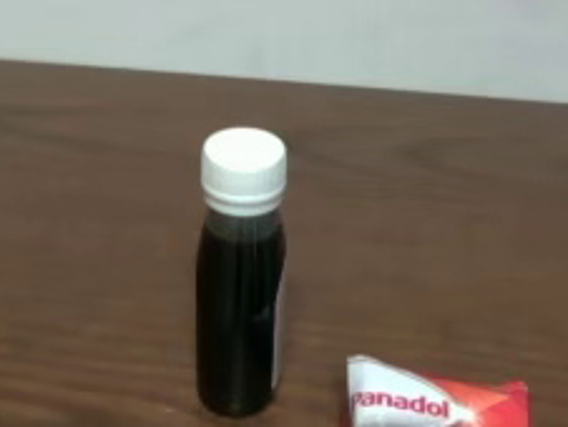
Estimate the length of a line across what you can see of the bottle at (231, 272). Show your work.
Real size ~ 3.1 cm
Endpoints: (197, 272), (282, 272)
Size in the image = 282 - 197 = 85 px
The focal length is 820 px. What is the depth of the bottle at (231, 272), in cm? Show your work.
Depth = focal length * real size / size in the image = 820 * 3.1 / 85 = 29.9 cm
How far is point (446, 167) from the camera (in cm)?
51.7
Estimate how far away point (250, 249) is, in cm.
28.8
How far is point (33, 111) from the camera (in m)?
0.541
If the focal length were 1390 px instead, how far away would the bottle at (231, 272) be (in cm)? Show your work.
Depth = focal length * real size / size in the image = 1390 * 3.1 / 85 = 50.7 cm
